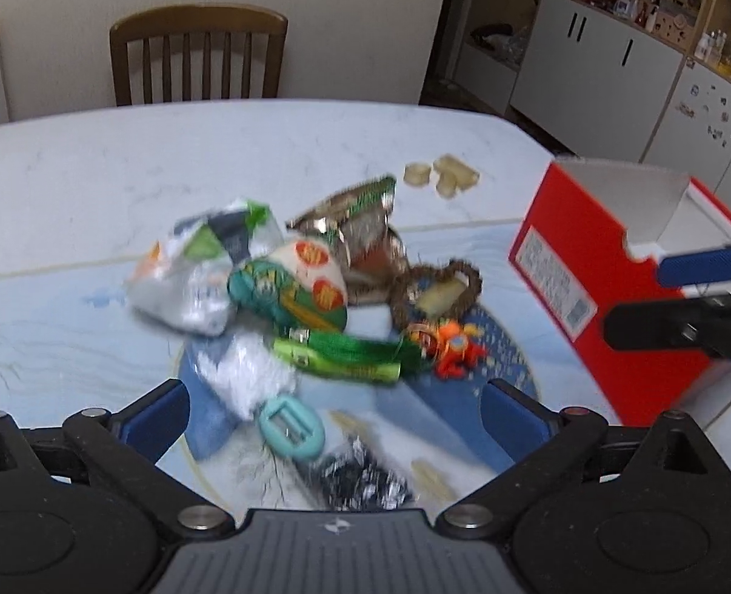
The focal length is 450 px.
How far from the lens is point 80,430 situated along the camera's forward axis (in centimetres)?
7.9

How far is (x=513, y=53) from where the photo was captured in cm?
241.8

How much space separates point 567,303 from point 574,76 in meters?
2.264

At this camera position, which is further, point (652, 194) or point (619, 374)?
point (652, 194)

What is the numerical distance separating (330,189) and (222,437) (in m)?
0.276

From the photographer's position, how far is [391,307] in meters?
0.331

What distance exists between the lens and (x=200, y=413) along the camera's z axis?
0.815ft

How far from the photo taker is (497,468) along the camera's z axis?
26.1 centimetres

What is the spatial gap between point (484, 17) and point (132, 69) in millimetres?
2620

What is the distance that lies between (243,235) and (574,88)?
2.375 m

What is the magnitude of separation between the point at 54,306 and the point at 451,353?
0.284m

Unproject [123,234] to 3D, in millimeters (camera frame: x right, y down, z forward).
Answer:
(-202, -50, 338)

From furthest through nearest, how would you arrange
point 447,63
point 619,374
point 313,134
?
point 447,63, point 313,134, point 619,374

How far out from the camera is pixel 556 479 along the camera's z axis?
7.1cm

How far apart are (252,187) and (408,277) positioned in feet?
0.603

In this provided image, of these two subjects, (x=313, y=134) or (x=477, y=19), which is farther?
(x=477, y=19)

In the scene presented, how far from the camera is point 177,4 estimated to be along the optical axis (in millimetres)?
854

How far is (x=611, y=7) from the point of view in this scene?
1.919 meters

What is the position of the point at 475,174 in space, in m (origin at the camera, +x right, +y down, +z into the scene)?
(0.126, -0.137, 0.493)

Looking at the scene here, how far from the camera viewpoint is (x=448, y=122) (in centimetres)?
62.5

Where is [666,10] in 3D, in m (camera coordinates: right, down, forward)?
(1.567, -1.411, 1.567)

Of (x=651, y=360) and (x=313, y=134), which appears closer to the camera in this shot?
(x=651, y=360)

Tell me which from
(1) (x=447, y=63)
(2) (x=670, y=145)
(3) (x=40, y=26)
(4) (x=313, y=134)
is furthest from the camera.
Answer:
(1) (x=447, y=63)
